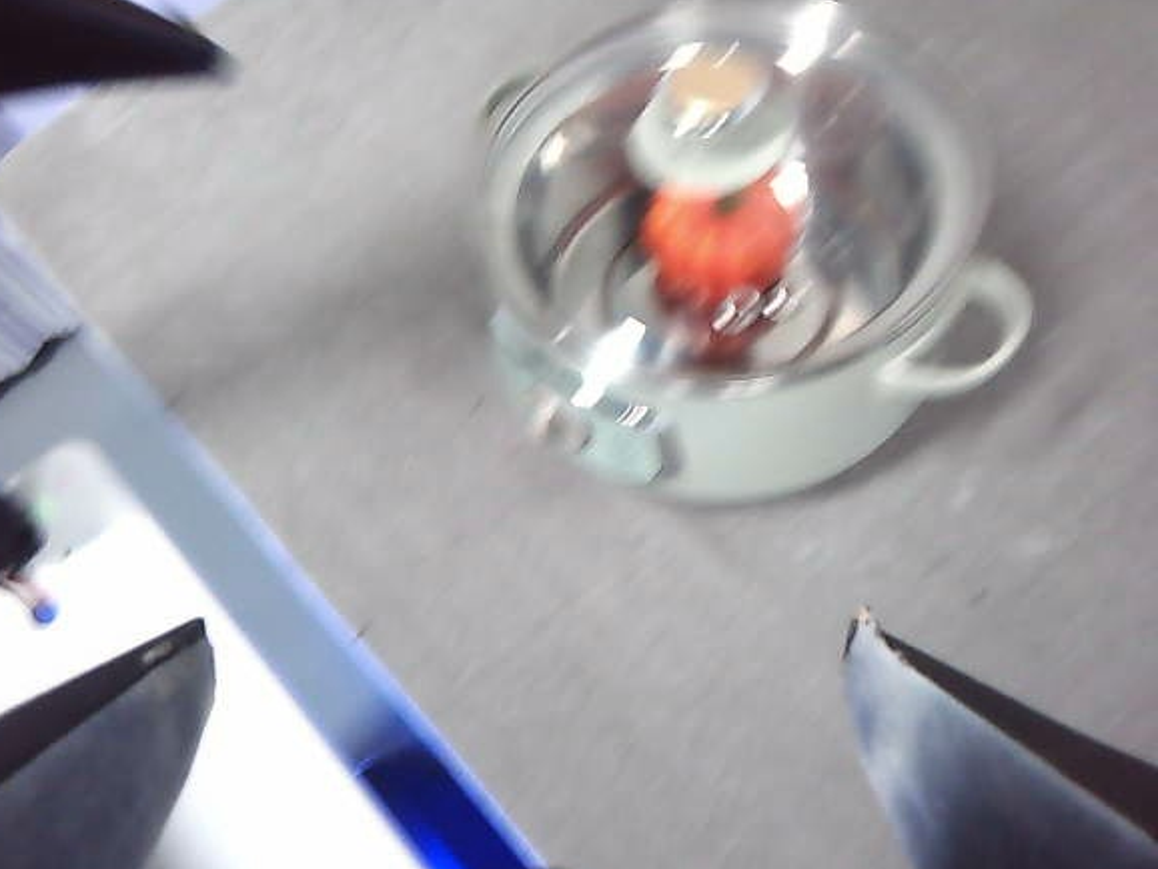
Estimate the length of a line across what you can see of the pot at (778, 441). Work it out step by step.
Physical span ≈ 24.0 cm
Edge pixels: (496, 344), (969, 152)
Span in the image = √((969 − 496)² + (344 − 152)²) = 510 px
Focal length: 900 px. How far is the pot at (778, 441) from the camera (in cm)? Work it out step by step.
Depth = focal length × physical span / span in the image = 900 × 24.0 / 510 = 42.4 cm
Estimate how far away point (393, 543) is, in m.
0.539
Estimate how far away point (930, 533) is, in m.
0.482
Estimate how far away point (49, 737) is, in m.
0.091
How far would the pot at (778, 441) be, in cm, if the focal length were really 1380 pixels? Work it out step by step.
Depth = focal length × physical span / span in the image = 1380 × 24.0 / 510 = 64.9 cm
